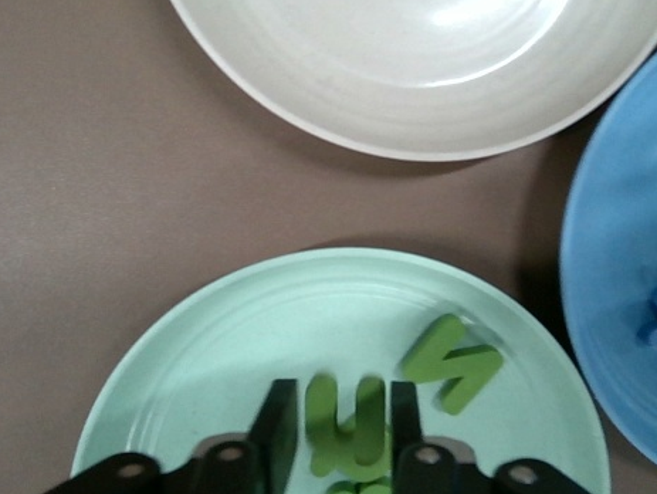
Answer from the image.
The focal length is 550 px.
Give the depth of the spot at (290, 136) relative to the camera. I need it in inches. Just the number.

8.5

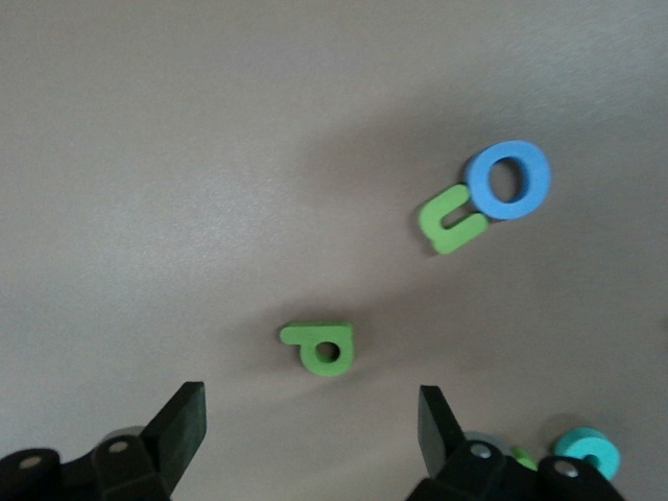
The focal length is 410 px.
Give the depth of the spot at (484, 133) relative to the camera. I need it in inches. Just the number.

6.7

